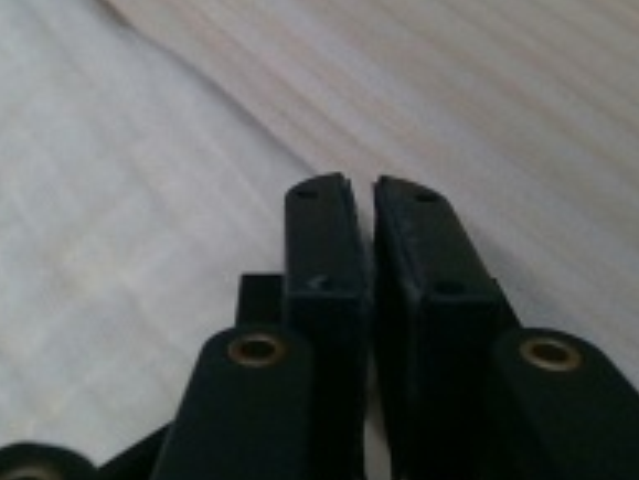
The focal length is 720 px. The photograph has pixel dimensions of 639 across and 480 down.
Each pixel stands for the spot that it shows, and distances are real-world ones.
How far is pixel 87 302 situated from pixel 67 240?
0.066 ft

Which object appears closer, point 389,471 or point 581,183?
point 389,471

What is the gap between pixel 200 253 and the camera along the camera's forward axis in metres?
0.118

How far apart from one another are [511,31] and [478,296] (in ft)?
0.251

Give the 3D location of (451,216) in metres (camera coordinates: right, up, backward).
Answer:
(0.016, 0.003, -0.090)

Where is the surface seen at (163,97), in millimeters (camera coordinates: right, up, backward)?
(-29, 27, -132)

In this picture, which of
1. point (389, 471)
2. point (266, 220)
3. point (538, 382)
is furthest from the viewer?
point (266, 220)

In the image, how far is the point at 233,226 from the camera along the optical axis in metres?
0.120

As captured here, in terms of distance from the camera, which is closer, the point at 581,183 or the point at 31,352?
the point at 31,352

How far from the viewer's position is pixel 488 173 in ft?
0.403

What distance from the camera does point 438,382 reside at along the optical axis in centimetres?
7.6

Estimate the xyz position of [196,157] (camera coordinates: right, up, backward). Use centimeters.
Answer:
(-2.2, 1.5, -12.7)

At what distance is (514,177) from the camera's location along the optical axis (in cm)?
12.2

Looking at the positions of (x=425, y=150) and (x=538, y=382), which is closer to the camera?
(x=538, y=382)

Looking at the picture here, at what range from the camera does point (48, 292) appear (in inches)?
3.96

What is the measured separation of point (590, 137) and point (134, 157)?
8.0cm

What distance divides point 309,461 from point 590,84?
9.5 cm

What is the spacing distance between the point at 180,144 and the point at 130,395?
51 mm

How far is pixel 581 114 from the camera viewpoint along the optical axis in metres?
0.126

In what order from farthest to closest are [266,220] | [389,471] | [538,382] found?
[266,220] > [389,471] > [538,382]

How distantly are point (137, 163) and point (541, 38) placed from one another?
0.078 metres

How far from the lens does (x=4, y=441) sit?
0.093 meters

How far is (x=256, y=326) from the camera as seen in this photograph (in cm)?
7.5
